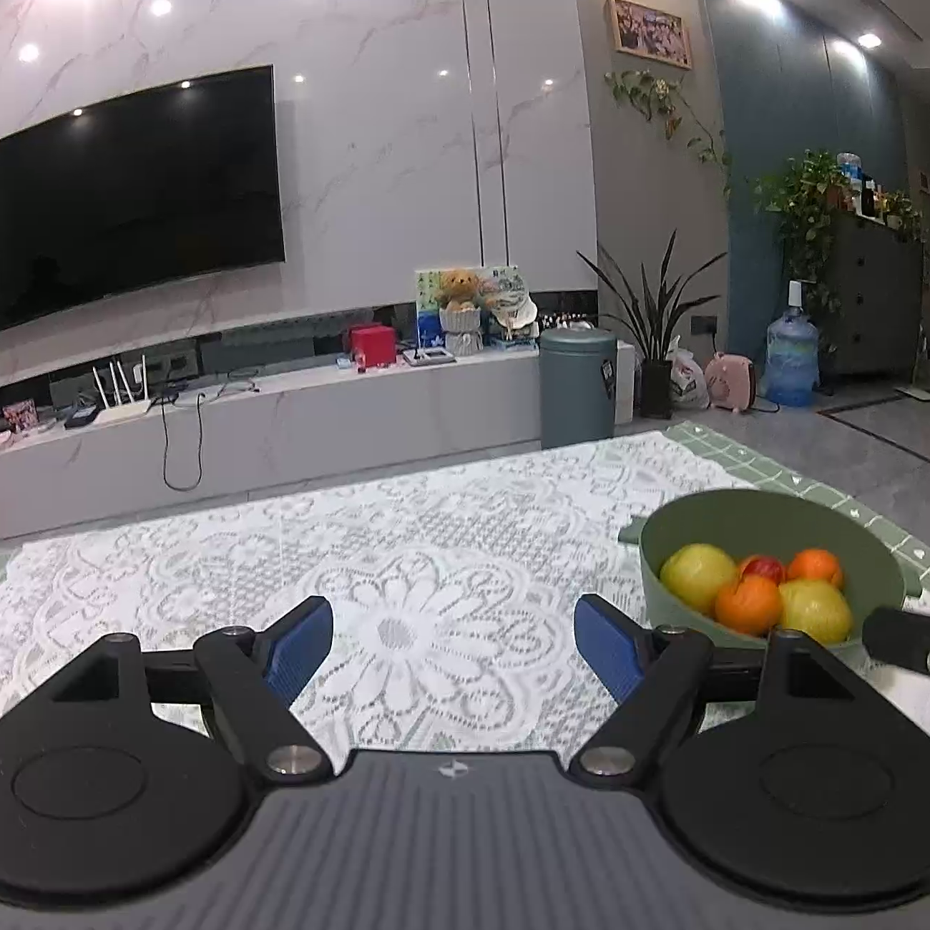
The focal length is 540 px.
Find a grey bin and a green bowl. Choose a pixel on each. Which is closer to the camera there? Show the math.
Grey bin: pixel (579, 360), depth ≈ 156.7 cm
Green bowl: pixel (750, 521), depth ≈ 38.8 cm
Comparison: 38.8 < 156.7
Closer: green bowl
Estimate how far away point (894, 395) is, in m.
2.261
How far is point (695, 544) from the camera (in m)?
0.389
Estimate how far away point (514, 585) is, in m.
0.437
